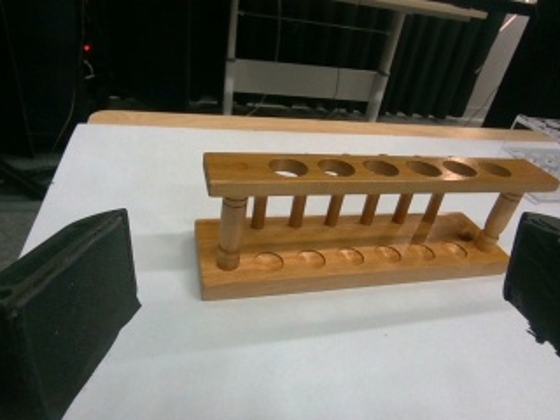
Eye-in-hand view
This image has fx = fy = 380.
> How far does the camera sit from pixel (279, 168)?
Estimated at 22.5 centimeters.
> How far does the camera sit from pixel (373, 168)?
Estimated at 24.4 centimeters.
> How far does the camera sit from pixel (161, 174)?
Estimated at 35.4 centimeters.
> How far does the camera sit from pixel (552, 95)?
Estimated at 136.1 centimeters.
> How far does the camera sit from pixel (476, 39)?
Estimated at 240.0 centimeters.
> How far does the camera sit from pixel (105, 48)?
Estimated at 186.6 centimeters.
